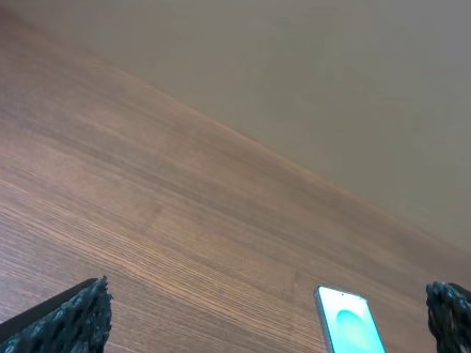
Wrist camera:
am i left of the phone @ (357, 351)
yes
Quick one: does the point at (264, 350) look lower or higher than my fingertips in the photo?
lower
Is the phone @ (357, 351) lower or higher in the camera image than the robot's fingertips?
lower
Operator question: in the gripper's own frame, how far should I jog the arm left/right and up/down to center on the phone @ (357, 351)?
right 7.9 cm, down 22.8 cm
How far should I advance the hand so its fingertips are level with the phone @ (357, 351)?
15.6 cm
